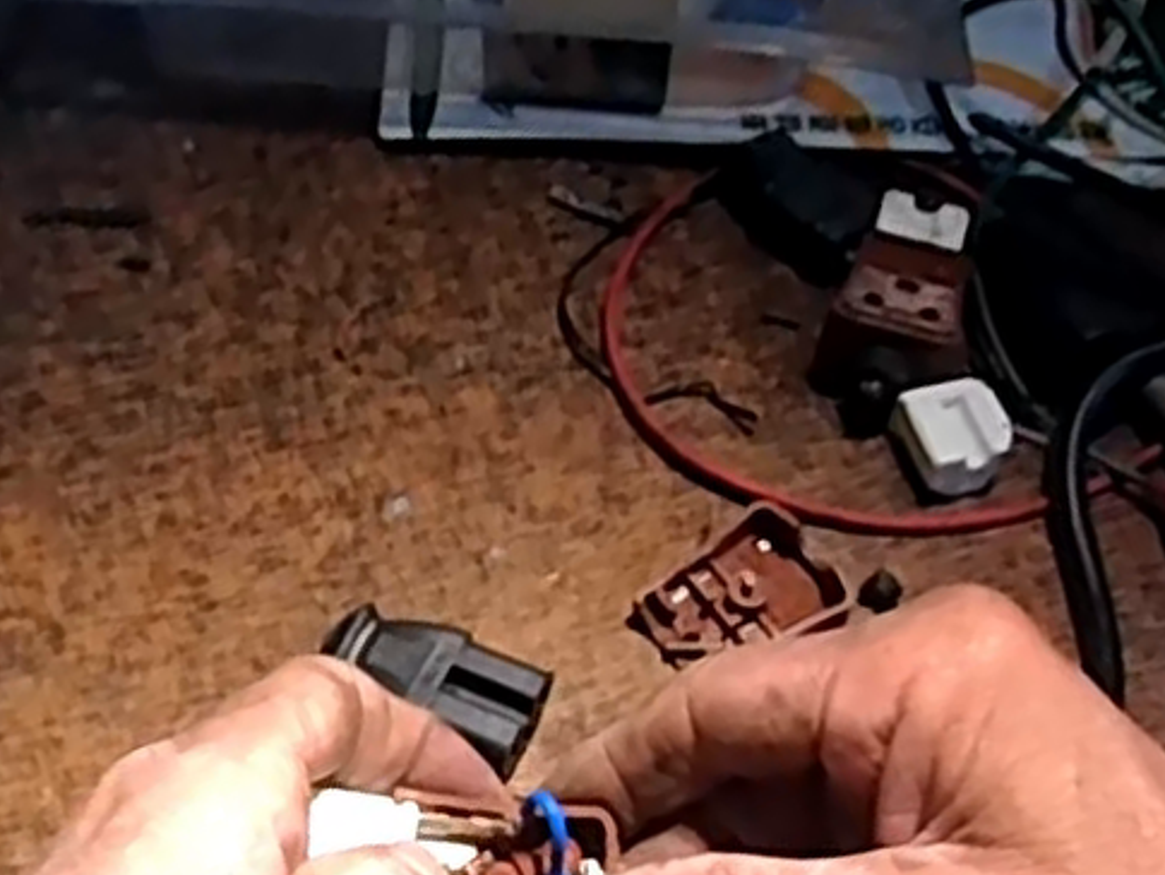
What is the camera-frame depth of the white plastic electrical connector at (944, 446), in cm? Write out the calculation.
Edge pixels: (928, 384), (981, 491)
Actual size across the view ~ 2.8 cm
Size in pixels = sqrt((981 - 928)**2 + (491 - 384)**2) = 119 px
Focal length ~ 1520 px
Depth = focal length * actual size / size in pixels = 1520 * 2.8 / 119 = 35.8 cm
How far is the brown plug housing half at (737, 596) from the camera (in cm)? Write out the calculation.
Edge pixels: (659, 655), (803, 539)
Actual size across the view ~ 4.0 cm
Size in pixels = sqrt((803 - 659)**2 + (655 - 539)**2) = 185 px
Depth = focal length * actual size / size in pixels = 1520 * 4.0 / 185 = 32.9 cm
